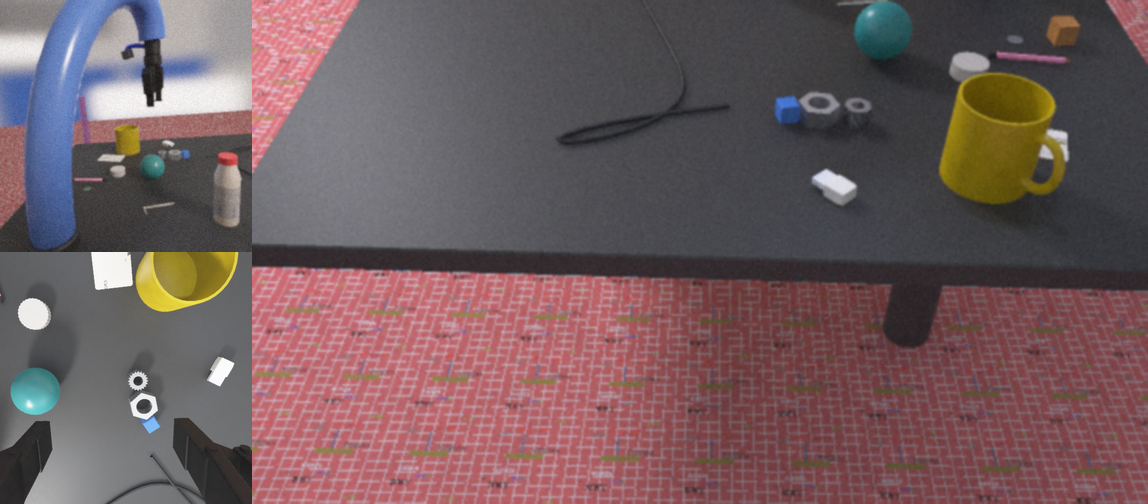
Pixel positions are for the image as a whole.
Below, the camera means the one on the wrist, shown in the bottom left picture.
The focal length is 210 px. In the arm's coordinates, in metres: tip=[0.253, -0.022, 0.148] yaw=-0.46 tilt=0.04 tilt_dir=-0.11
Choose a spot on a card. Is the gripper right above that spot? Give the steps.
Card: pixel (111, 269)
Spot straight below the gripper: (105, 376)
Error right in the image ≈ 0.014 m
Error up in the image ≈ 0.155 m
Image right, in the arm's axes = (cos(yaw), sin(yaw)) = (cos(-0.46), sin(-0.46)) = (0.896, -0.444)
Image up, in the arm's axes = (-sin(yaw), cos(yaw)) = (0.444, 0.896)
Move = error right × image right + error up × image up = 0.014 × (0.896, -0.444) + 0.155 × (0.444, 0.896) = (0.081, 0.133) m
Target = tip + move = (0.253, -0.022) + (0.081, 0.133) = (0.334, 0.111) m
Length of the move = √(0.081² + 0.133²) = 0.156 m
Lined up (within 0.02 m)? 0.156 ≥ 0.02, so no
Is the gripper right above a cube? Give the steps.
Cube: pixel (150, 424)
Spot straight below the gripper: (105, 376)
Error right in the image ≈ 0.068 m
Error up in the image ≈ -0.074 m
Image right, in the arm's axes = (cos(yaw), sin(yaw)) = (cos(-0.46), sin(-0.46)) = (0.896, -0.444)
Image up, in the arm's axes = (-sin(yaw), cos(yaw)) = (0.444, 0.896)
Move = error right × image right + error up × image up = 0.068 × (0.896, -0.444) + (-0.074) × (0.444, 0.896) = (0.028, -0.096) m
Target = tip + move = (0.253, -0.022) + (0.028, -0.096) = (0.281, -0.118) m
Length of the move = √(0.028² + (-0.096)²) = 0.100 m
Lined up (within 0.02 m)? 0.100 ≥ 0.02, so no
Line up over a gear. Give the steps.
Gear: pixel (139, 383)
Spot straight below the gripper: (105, 376)
Error right in the image ≈ 0.051 m
Error up in the image ≈ -0.010 m
Image right, in the arm's axes = (cos(yaw), sin(yaw)) = (cos(-0.46), sin(-0.46)) = (0.896, -0.444)
Image up, in the arm's axes = (-sin(yaw), cos(yaw)) = (0.444, 0.896)
Move = error right × image right + error up × image up = 0.051 × (0.896, -0.444) + (-0.010) × (0.444, 0.896) = (0.041, -0.032) m
Target = tip + move = (0.253, -0.022) + (0.041, -0.032) = (0.294, -0.054) m
Length of the move = √(0.041² + (-0.032)²) = 0.052 m
Lined up already (within 0.02 m)? 0.052 ≥ 0.02, so no
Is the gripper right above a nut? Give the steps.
Nut: pixel (146, 411)
Spot straight below the gripper: (105, 376)
Error right in the image ≈ 0.061 m
Error up in the image ≈ -0.056 m
Image right, in the arm's axes = (cos(yaw), sin(yaw)) = (cos(-0.46), sin(-0.46)) = (0.896, -0.444)
Image up, in the arm's axes = (-sin(yaw), cos(yaw)) = (0.444, 0.896)
Move = error right × image right + error up × image up = 0.061 × (0.896, -0.444) + (-0.056) × (0.444, 0.896) = (0.030, -0.077) m
Target = tip + move = (0.253, -0.022) + (0.030, -0.077) = (0.283, -0.099) m
Length of the move = √(0.030² + (-0.077)²) = 0.083 m
Lined up (within 0.02 m)? 0.083 ≥ 0.02, so no
